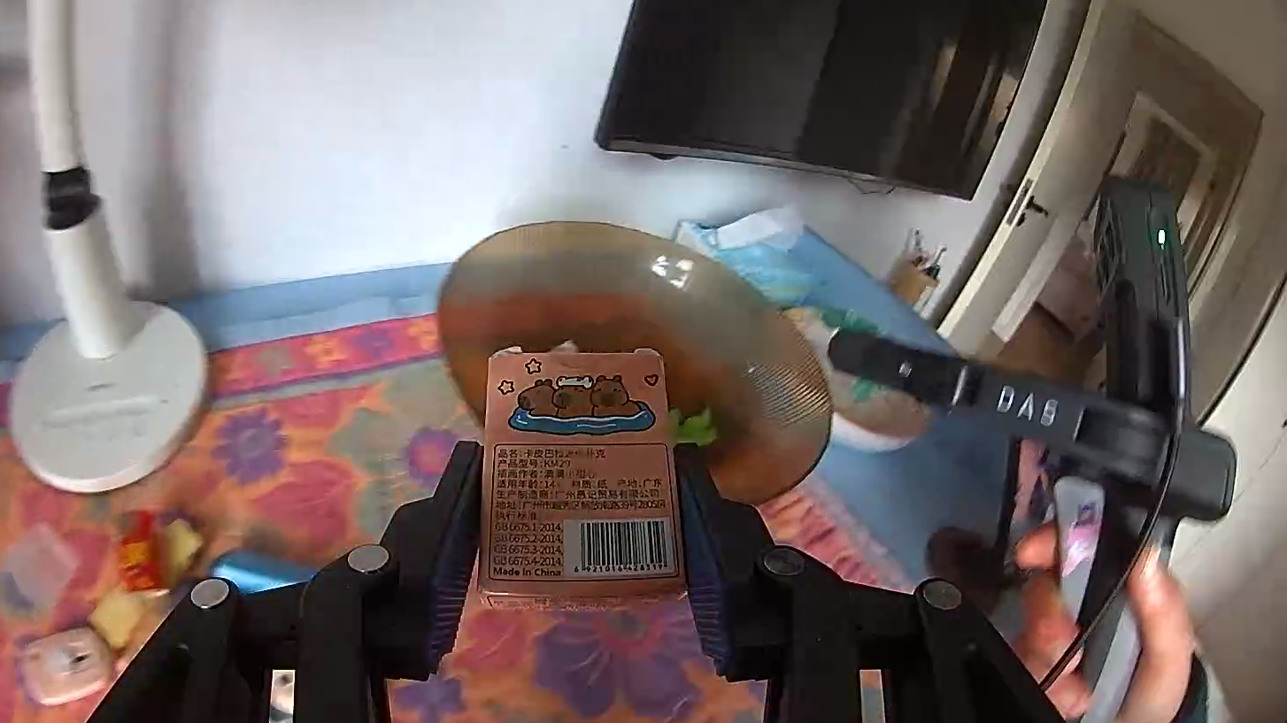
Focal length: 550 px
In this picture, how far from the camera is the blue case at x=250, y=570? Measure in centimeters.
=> 20.3 cm
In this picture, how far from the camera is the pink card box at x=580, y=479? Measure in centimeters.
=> 10.4 cm
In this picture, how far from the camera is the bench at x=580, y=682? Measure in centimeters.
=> 22.2 cm
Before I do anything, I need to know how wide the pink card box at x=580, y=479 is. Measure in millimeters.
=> 39 mm
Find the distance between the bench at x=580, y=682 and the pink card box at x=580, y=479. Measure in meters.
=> 0.187 m
